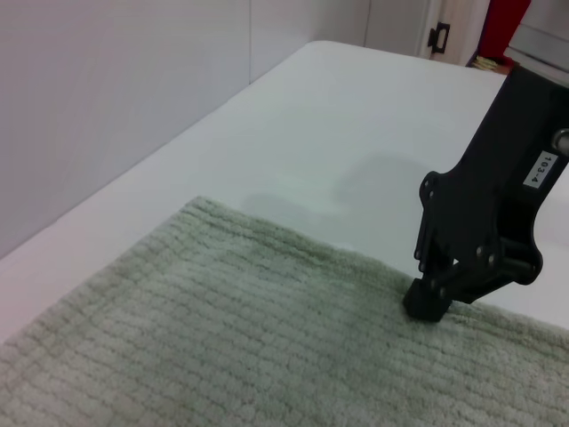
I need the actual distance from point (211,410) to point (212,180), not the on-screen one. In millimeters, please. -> It's about 193 mm.
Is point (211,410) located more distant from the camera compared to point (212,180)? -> No
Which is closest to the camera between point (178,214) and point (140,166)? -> Point (178,214) sits closer.
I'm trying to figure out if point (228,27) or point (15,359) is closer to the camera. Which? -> Pretty sure it's point (15,359).
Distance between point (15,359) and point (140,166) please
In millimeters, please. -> They're about 186 mm apart.
